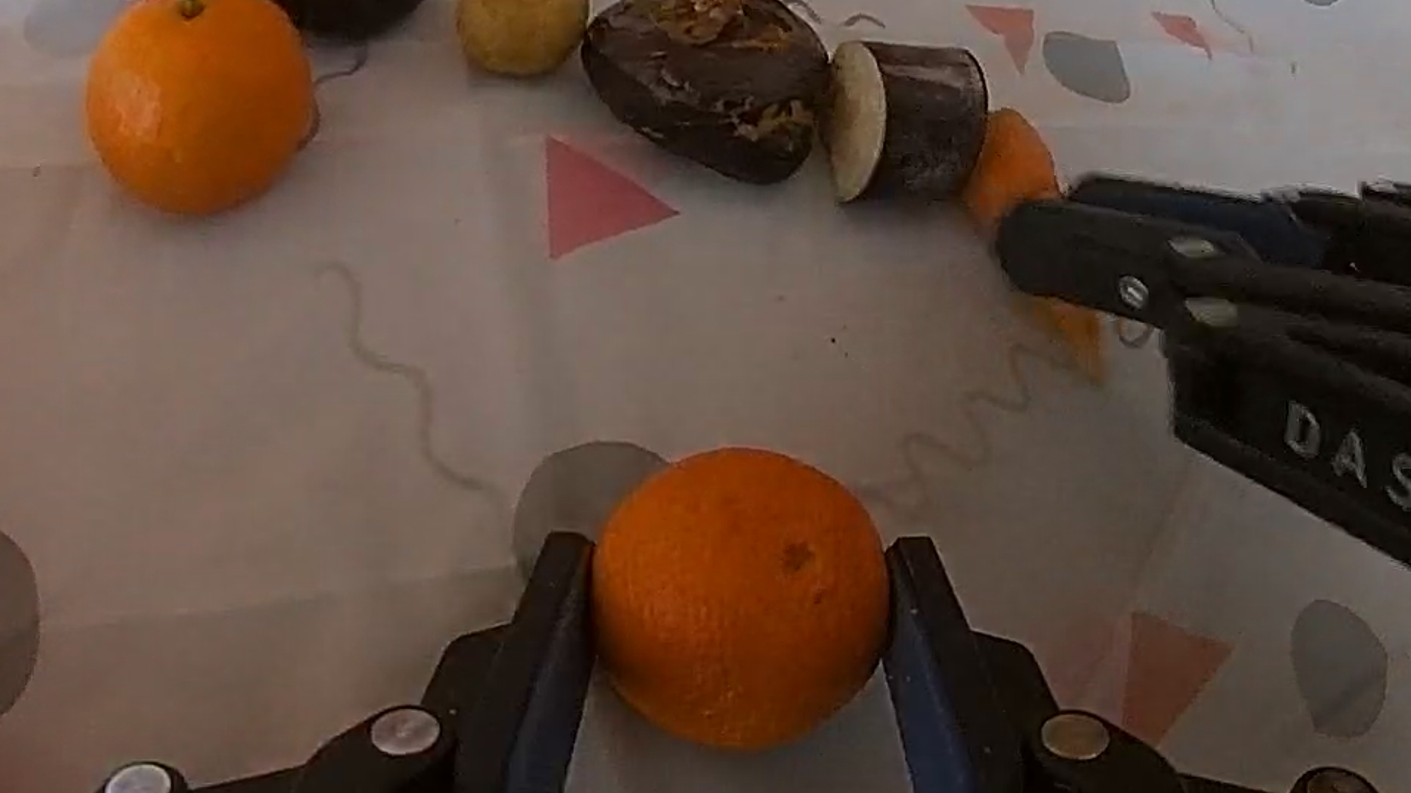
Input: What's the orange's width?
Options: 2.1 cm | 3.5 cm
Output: 3.5 cm
